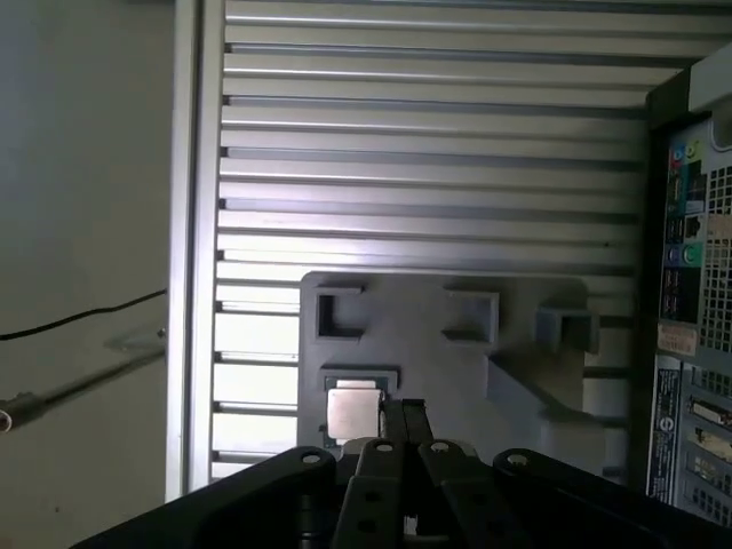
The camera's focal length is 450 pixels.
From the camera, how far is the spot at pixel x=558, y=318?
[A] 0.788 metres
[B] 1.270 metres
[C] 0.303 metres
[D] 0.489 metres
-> C
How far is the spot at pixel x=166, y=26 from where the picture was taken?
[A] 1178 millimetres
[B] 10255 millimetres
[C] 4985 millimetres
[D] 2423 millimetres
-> A
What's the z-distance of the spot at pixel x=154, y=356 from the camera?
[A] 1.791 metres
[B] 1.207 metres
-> B
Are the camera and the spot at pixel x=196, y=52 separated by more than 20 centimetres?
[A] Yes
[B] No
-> A
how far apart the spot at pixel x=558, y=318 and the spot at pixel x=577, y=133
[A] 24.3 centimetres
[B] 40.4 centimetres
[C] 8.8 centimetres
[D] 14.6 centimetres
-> D
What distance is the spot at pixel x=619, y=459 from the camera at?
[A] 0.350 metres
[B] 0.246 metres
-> A
